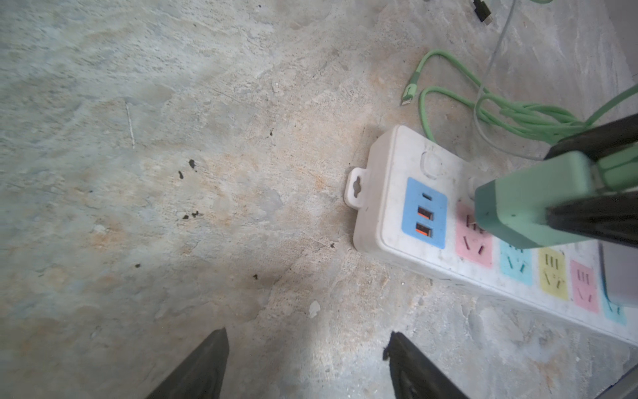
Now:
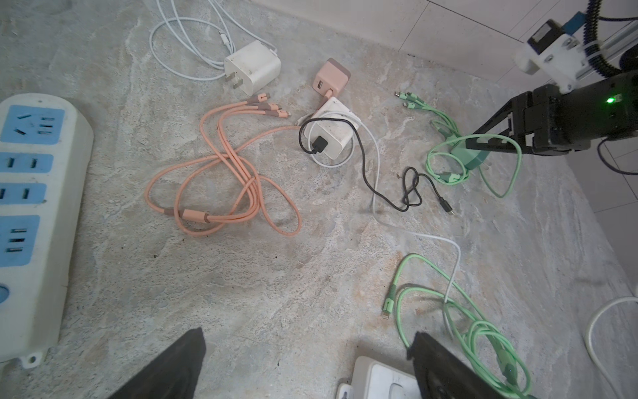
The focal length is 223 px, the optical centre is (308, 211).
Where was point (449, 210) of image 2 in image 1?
[485, 18]
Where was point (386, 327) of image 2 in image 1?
[412, 124]
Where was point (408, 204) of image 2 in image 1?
out of view
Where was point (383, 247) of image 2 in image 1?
[407, 37]
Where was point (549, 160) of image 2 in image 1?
[590, 4]
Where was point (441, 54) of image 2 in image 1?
out of view
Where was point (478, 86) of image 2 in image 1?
out of view
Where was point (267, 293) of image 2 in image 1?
[250, 46]
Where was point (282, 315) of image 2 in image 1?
[273, 78]
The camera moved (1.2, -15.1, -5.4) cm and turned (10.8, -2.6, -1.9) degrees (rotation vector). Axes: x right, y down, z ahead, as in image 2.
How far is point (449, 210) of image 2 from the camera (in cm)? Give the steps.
Same point in image 1: (485, 18)
Lens distortion: small, but non-square pixels can throw off triangulation
Depth by eye ≈ 33.7 cm
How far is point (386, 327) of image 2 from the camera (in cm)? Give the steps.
Same point in image 1: (412, 124)
Lens distortion: small, but non-square pixels can throw off triangulation
Depth by eye ≈ 25.1 cm
